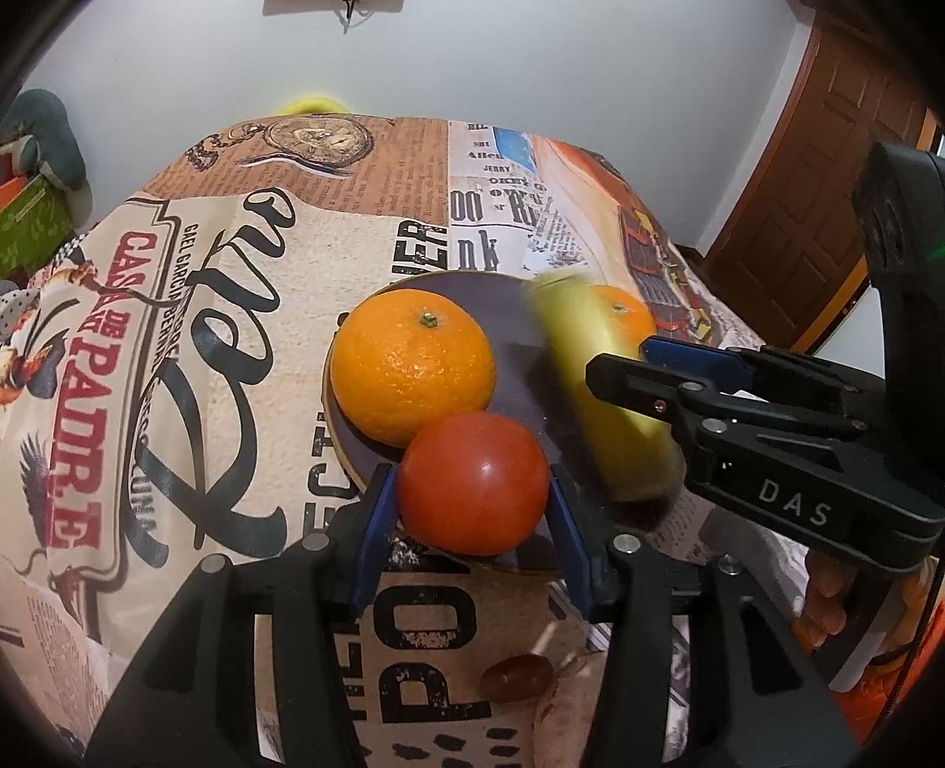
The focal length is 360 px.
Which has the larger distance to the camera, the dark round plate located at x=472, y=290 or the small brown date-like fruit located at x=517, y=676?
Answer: the dark round plate
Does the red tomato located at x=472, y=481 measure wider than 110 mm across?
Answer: no
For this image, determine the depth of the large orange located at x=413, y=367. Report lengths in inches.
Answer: 4.9 in
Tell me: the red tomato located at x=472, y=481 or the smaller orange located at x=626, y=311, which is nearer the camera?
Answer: the red tomato
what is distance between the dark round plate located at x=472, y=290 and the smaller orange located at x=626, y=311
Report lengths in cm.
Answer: 9.7 cm
